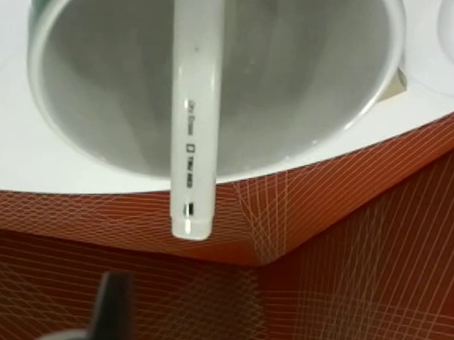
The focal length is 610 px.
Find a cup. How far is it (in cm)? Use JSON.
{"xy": [310, 49], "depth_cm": 24.1}
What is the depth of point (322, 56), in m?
0.235
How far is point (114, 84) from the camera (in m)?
0.246
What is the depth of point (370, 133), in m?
0.409
